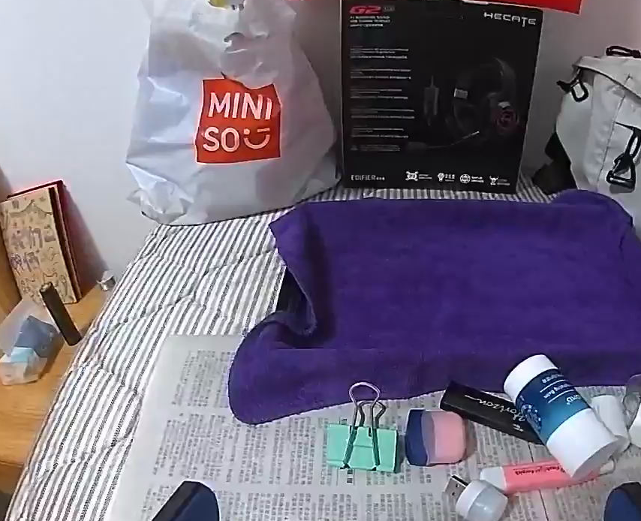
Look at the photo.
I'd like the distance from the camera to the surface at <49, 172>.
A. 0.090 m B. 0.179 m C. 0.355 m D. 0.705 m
D
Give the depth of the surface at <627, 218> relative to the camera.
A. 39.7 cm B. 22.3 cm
A
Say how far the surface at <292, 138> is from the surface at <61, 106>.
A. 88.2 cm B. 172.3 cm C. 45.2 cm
C
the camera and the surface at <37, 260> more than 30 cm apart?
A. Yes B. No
A
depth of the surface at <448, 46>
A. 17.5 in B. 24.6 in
A
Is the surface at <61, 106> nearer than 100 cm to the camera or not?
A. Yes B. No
A
